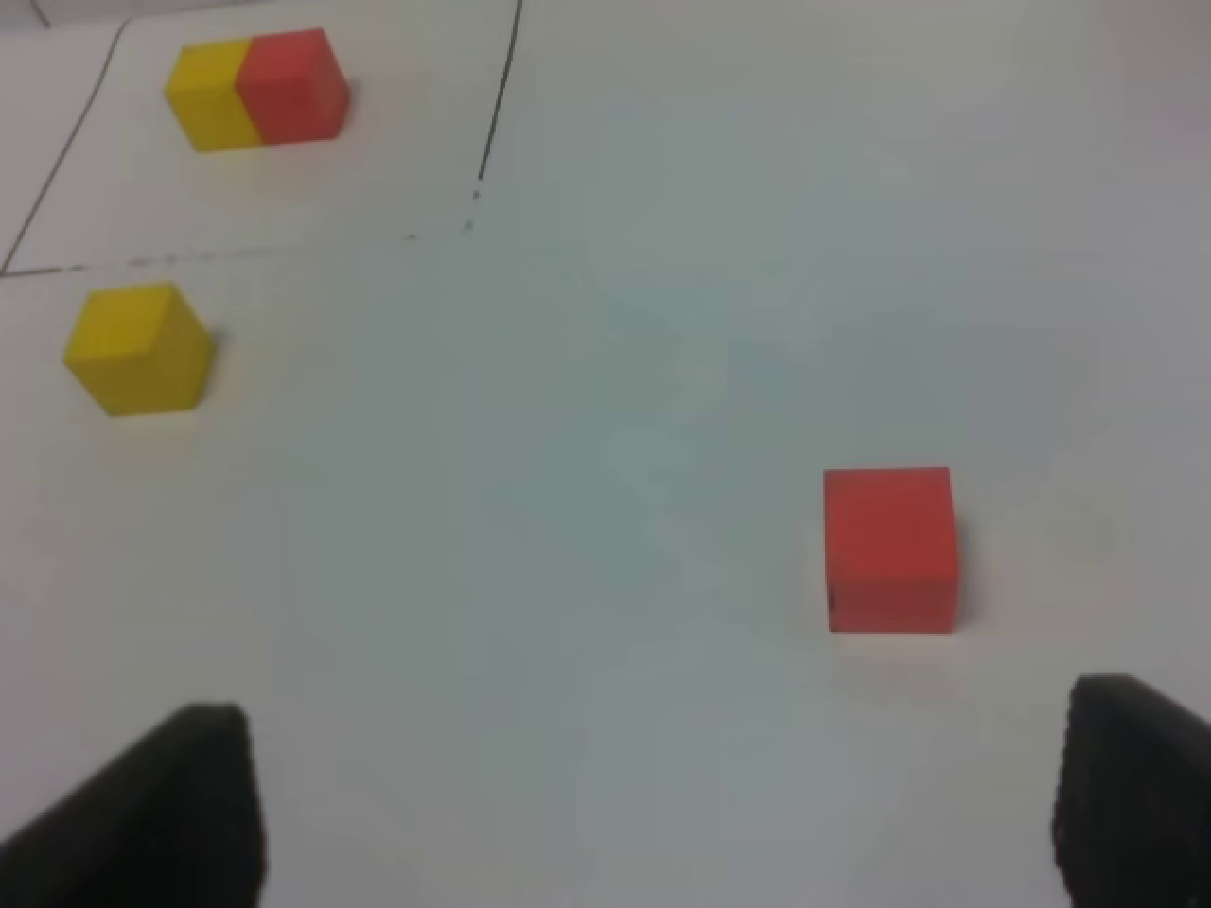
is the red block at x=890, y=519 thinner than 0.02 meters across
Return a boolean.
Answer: false
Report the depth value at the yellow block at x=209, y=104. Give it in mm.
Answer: The yellow block at x=209, y=104 sits about 571 millimeters away.
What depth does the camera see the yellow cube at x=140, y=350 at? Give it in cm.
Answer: 45.9 centimeters, roughly.
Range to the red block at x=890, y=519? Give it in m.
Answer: Looks like 0.359 meters.
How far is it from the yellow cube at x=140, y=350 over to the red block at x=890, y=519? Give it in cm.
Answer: I get 29.6 centimeters.
